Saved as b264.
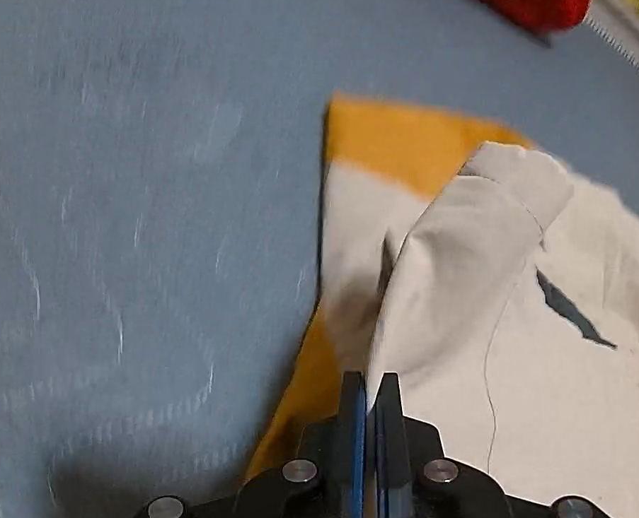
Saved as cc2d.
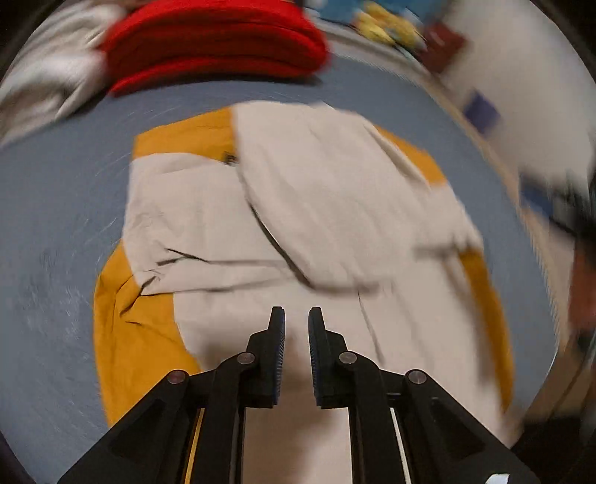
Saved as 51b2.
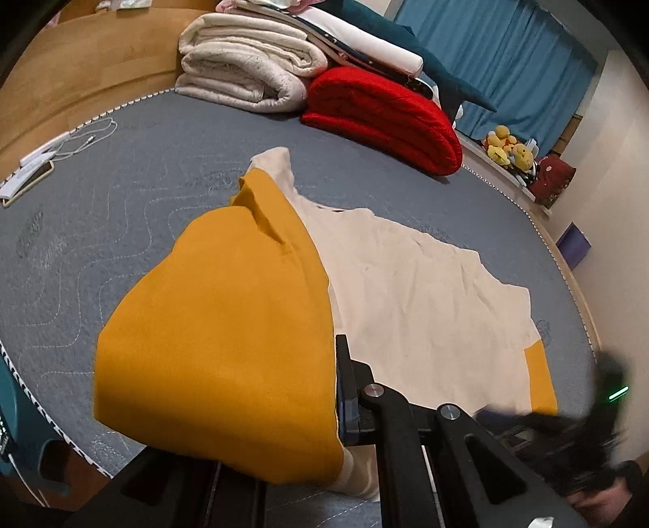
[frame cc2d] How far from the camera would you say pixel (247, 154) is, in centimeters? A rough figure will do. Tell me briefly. It's 29 cm away.
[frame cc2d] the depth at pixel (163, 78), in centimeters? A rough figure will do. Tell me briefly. Estimated at 38 cm.
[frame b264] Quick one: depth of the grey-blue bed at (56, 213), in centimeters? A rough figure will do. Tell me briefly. The grey-blue bed at (56, 213) sits about 22 cm away.
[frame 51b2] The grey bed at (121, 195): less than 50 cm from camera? Yes
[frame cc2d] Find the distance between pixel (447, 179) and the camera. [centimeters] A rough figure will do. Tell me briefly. It's 48 cm away.
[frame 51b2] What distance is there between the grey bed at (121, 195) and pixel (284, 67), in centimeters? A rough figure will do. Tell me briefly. Around 68 cm, point to point.
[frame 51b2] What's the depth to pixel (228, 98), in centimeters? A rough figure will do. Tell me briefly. About 66 cm from the camera.
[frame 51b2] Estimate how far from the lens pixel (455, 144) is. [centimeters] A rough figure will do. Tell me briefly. About 67 cm from the camera.
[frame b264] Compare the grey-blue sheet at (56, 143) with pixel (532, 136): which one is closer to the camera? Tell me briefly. Pretty sure it's the grey-blue sheet at (56, 143).
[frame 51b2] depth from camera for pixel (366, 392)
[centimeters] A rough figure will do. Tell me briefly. Maybe 8 cm.
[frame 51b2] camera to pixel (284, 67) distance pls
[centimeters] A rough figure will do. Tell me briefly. Roughly 61 cm from the viewpoint.
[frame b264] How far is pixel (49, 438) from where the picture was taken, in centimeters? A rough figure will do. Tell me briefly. Looks like 17 cm.
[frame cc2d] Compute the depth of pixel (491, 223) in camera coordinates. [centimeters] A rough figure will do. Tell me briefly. The depth is 46 cm.
